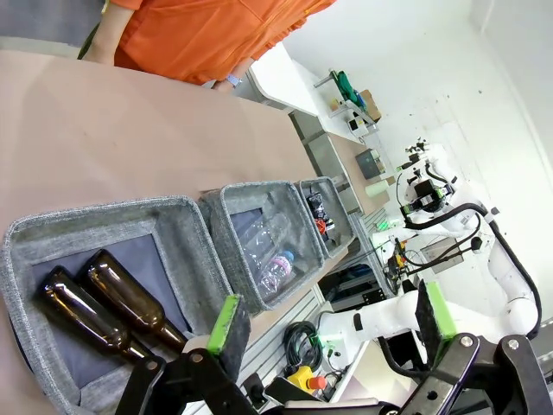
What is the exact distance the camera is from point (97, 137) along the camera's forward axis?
0.442 meters

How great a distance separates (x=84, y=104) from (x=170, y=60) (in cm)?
26.9

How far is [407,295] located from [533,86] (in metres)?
2.919

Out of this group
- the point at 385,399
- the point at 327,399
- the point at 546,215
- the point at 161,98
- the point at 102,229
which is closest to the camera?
the point at 102,229

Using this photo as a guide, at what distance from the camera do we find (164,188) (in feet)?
1.746

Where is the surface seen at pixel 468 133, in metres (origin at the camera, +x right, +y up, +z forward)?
(1.991, 0.818, 2.758)

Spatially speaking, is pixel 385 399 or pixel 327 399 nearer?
pixel 327 399

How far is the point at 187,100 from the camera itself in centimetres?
68.6

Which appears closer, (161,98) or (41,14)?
(161,98)

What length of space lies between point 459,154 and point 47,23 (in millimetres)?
3720

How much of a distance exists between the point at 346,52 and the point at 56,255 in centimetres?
324.5

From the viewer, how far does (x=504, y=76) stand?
247.8cm

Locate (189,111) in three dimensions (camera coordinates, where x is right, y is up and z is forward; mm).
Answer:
(-202, 232, 680)

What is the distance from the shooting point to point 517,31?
6.575ft

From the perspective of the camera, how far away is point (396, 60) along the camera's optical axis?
3.057 meters

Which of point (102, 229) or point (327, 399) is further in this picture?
point (327, 399)

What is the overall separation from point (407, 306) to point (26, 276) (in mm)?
907

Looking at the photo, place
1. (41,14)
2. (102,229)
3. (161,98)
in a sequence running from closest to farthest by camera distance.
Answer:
(102,229) → (161,98) → (41,14)

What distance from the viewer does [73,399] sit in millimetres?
253

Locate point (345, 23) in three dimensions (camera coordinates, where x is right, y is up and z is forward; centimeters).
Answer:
(63.2, 174.6, 249.2)

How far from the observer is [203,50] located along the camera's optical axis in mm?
637

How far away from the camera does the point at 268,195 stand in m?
0.748

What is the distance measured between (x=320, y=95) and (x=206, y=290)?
7.097 ft
